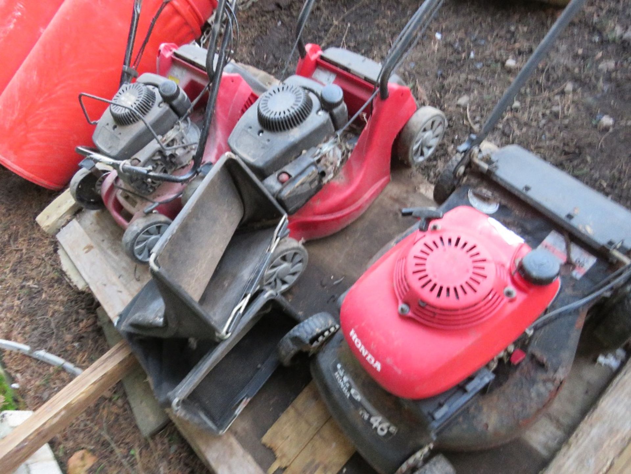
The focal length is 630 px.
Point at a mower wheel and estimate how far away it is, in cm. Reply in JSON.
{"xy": [306, 337], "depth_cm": 113.5}
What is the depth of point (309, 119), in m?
1.247
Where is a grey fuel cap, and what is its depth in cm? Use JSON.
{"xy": [539, 267], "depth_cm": 87.0}
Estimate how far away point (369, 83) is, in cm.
136.2
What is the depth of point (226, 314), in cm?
109.6
